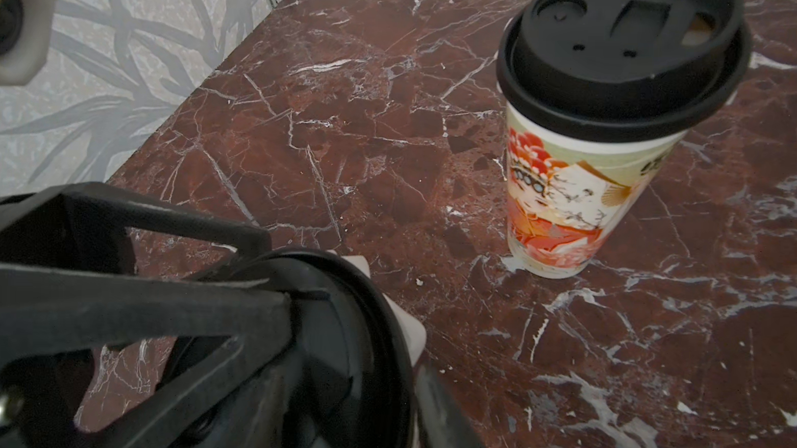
Up or down, in the image from the gripper's camera, to point the fingers at the black lid located at (626, 48)?
Answer:
It has to go up to point at the black lid located at (626, 48).
Looking at this frame, should the TCP go left to align with the black lid located at (626, 48)?
Answer:
nope
would 11 cm of forward travel leave the gripper short of the black lid located at (626, 48)
Answer:
nope
